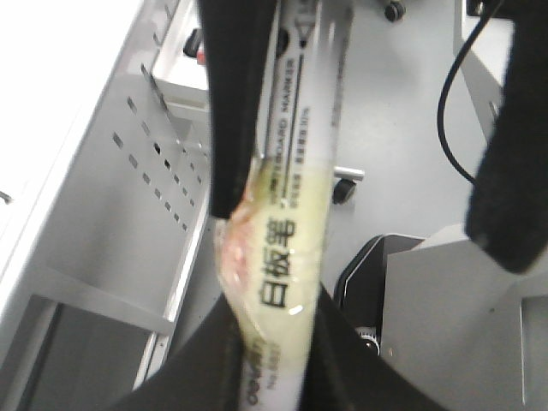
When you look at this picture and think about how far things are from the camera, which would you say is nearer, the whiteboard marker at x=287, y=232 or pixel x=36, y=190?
It looks like the whiteboard marker at x=287, y=232 is nearer.
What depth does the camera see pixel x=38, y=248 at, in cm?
Roughly 23.4 cm from the viewpoint.
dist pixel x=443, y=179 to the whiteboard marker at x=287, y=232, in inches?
Looks like 48.3 in.
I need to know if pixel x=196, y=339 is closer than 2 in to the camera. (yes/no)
No.
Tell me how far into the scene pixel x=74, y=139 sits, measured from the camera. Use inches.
The depth is 9.8 in.
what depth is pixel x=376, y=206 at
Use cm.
That's 118.4 cm.
